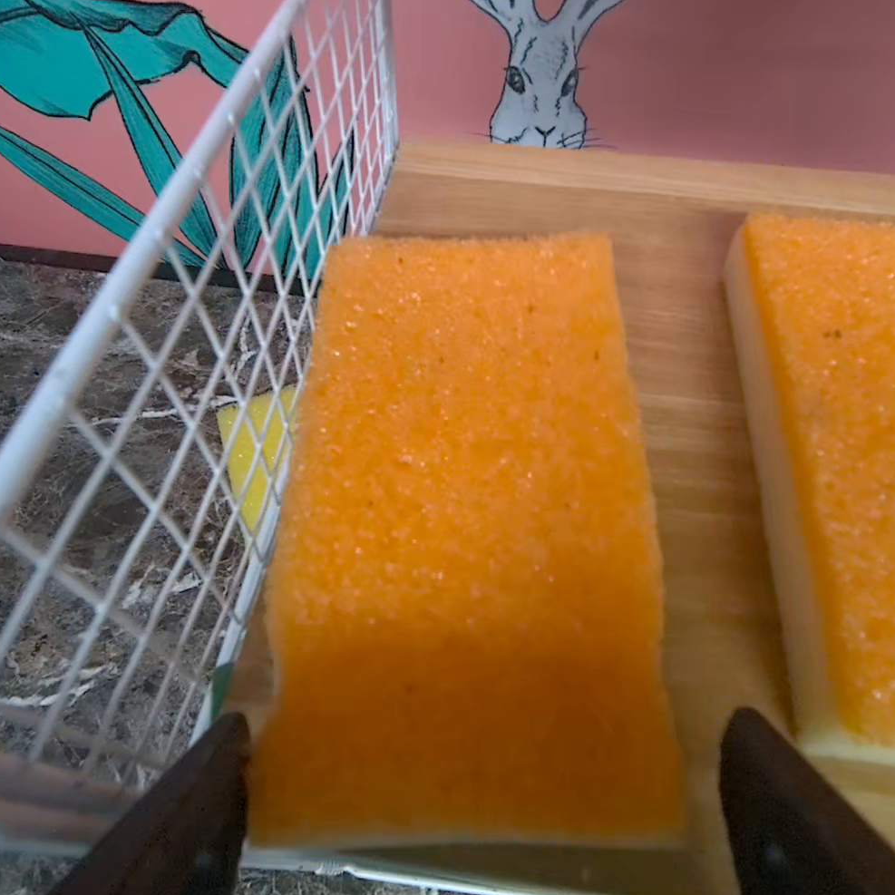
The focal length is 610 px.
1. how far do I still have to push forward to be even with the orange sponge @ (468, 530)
25 mm
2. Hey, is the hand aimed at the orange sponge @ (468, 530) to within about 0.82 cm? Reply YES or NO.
NO
